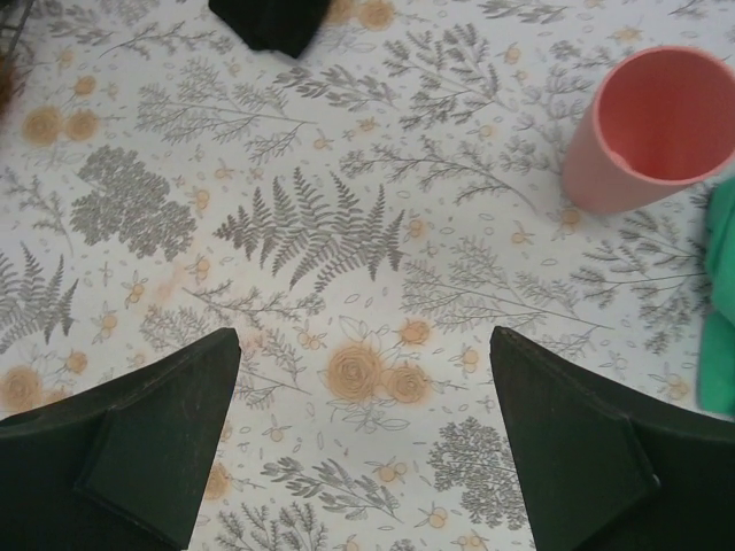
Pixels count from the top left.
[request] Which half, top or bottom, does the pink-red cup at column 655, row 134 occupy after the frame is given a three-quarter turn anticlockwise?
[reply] Bottom
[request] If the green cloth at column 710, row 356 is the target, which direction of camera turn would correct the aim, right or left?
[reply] Right
